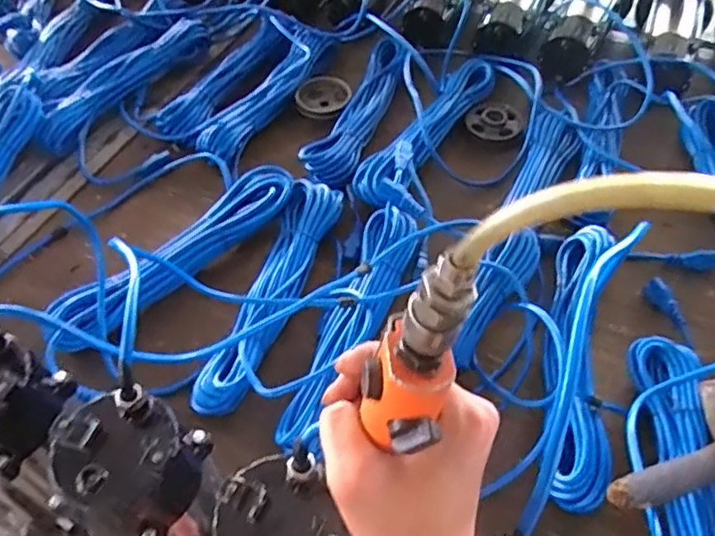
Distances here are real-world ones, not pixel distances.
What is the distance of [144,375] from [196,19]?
2.352 feet

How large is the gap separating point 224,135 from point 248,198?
153 mm

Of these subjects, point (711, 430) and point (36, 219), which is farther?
point (36, 219)

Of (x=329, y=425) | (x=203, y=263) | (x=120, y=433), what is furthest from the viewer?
(x=203, y=263)

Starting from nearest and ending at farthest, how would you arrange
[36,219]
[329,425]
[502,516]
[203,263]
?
[329,425], [502,516], [203,263], [36,219]

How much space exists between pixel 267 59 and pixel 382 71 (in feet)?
0.64

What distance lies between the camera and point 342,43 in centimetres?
110.6

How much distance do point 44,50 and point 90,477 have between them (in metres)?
0.95

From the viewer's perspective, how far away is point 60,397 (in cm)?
51.4

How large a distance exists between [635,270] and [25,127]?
35.00 inches

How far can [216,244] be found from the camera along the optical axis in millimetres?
807

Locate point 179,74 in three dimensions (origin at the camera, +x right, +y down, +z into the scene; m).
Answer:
(-0.319, -0.348, 1.133)

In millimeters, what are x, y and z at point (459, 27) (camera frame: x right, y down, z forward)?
(175, -413, 1083)

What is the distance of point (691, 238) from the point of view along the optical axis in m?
0.86

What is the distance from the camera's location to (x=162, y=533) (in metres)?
0.45

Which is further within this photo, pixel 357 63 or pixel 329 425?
pixel 357 63

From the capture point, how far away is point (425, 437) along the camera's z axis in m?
0.28

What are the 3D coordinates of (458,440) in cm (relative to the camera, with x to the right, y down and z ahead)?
(4.9, 8.4, 30.5)

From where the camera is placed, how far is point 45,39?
3.776 ft

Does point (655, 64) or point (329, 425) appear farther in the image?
point (655, 64)

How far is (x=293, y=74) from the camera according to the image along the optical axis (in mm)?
1034

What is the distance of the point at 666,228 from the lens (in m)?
0.88

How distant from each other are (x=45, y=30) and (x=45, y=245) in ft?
1.72
